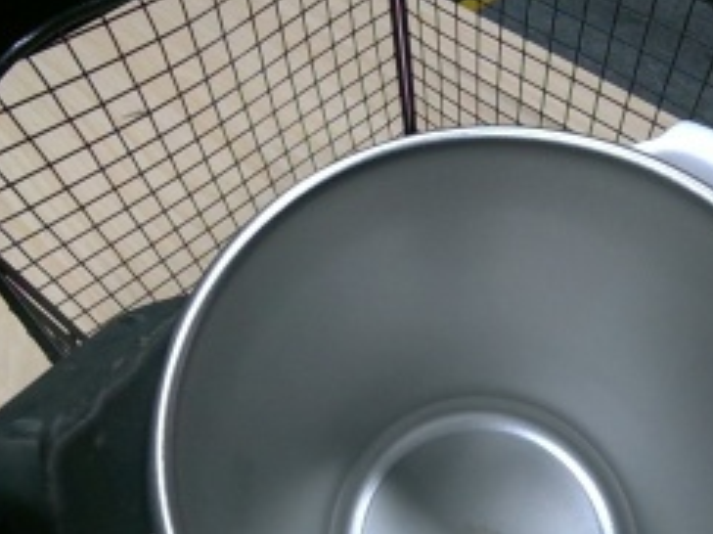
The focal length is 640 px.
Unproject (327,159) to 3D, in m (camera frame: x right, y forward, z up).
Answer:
(-0.016, 0.378, 0.062)

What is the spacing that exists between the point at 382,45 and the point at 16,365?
0.947 feet

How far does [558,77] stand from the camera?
1.289ft

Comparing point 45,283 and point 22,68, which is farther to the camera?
point 22,68

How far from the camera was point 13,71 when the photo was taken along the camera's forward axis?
18.28 inches

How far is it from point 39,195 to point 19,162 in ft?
0.112

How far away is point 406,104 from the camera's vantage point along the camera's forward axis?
1.129ft

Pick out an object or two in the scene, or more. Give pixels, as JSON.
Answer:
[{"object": "basket", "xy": [180, 118]}, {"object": "white handle", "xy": [711, 159]}, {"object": "cup", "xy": [520, 415]}]

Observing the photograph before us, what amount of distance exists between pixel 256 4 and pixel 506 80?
0.647ft

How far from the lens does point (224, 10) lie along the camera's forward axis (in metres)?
0.476

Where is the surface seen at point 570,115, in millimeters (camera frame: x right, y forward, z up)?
(129, 372, 91)

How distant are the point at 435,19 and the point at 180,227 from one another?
0.765ft

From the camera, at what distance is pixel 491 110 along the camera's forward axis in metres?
0.387

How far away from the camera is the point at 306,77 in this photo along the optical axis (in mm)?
424

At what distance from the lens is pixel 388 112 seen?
397 mm

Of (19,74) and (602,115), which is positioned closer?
(602,115)

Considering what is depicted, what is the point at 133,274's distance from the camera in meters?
0.339
